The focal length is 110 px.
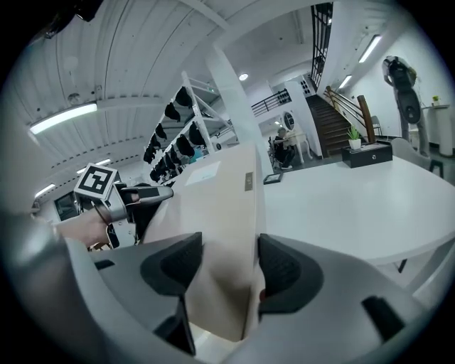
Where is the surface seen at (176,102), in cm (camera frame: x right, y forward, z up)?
(-63.8, 102.1, 94.1)

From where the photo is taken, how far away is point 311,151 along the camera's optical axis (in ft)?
9.88

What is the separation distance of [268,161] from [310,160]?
2147mm

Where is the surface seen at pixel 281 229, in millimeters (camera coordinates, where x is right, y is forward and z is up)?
(133, 250, -124)

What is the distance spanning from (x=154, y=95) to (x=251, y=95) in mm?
5790

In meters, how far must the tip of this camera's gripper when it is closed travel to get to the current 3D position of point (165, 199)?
0.17

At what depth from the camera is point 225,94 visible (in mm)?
1102

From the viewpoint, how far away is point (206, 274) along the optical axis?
0.08m

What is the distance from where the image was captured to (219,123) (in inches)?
49.11

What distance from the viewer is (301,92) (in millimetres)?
2033

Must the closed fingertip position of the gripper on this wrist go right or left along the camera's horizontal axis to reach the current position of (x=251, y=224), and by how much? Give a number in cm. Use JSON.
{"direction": "right", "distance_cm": 2.8}

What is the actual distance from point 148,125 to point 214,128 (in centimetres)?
273.1

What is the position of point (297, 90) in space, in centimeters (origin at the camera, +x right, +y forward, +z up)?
(192.3, 219.5, 261.1)

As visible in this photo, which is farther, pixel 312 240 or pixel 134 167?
pixel 134 167

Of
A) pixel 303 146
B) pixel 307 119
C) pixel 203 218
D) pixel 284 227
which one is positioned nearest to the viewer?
pixel 203 218

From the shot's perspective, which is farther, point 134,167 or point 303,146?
point 134,167

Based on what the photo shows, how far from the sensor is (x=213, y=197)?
0.13 m

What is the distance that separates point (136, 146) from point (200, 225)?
15.536 ft

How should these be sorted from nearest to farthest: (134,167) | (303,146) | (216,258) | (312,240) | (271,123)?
1. (216,258)
2. (312,240)
3. (303,146)
4. (134,167)
5. (271,123)

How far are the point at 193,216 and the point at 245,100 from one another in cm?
149.9

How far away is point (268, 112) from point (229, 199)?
709.0cm

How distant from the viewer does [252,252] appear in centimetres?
8.2

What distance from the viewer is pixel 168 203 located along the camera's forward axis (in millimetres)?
209

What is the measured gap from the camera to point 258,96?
17.316 ft

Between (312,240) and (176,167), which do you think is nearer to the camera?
(312,240)

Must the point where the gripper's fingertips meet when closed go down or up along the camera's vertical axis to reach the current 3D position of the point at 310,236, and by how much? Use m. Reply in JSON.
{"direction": "down", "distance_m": 0.066}

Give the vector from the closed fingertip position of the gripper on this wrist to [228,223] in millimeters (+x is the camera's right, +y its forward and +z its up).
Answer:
(6, 1, 10)
